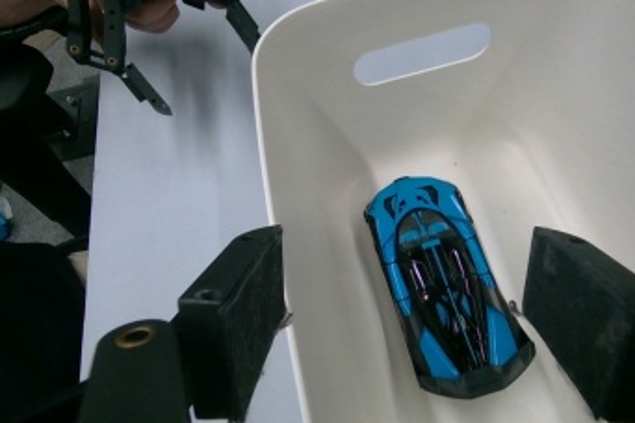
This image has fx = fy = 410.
Measured point to point, the blue toy car near (446, 286) and the white plastic bin near (268, 140) are 138 millimetres apart.
The white plastic bin near (268, 140) sits 171 millimetres from the camera.
The physical width of the blue toy car near (446, 286) comes out to 62 millimetres.
